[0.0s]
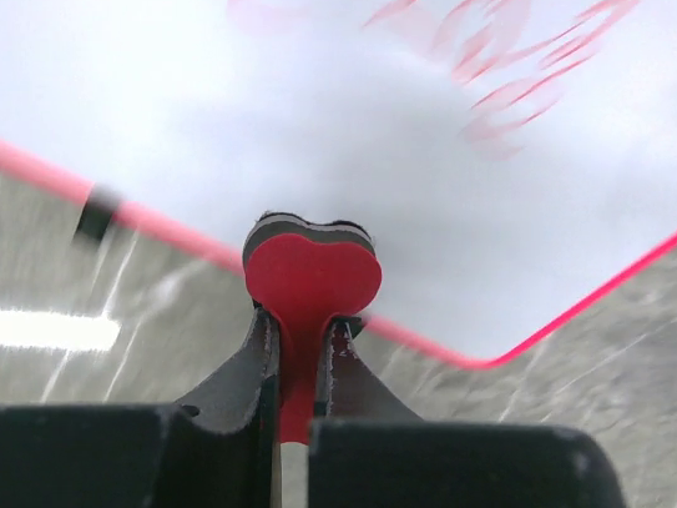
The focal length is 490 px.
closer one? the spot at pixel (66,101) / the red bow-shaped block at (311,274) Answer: the red bow-shaped block at (311,274)
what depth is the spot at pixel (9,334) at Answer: 25.9 cm
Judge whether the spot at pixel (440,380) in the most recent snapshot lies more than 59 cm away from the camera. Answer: no
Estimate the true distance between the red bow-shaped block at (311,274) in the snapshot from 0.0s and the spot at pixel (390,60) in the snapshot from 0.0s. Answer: 10.6 cm
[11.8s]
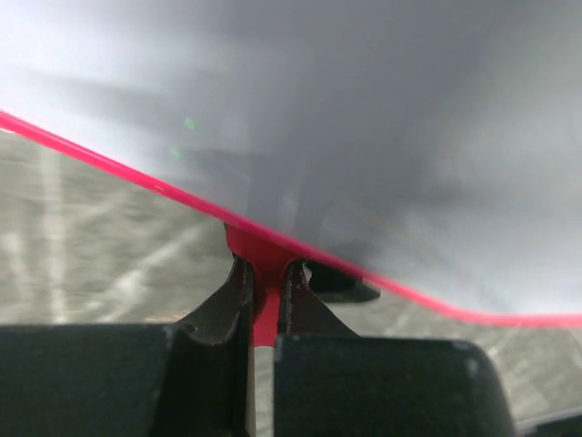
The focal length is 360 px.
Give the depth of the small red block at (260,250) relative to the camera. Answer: 13.0 cm
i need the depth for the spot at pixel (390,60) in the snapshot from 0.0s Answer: 19.2 cm
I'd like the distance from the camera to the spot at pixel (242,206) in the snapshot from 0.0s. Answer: 23.9 cm
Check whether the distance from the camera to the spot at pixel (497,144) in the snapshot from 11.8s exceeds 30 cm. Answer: no
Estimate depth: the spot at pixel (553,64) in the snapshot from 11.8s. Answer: 13.3 cm
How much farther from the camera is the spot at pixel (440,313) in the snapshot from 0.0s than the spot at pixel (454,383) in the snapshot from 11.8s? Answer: 24.8 cm
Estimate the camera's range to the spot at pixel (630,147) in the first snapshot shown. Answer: 20.8 cm
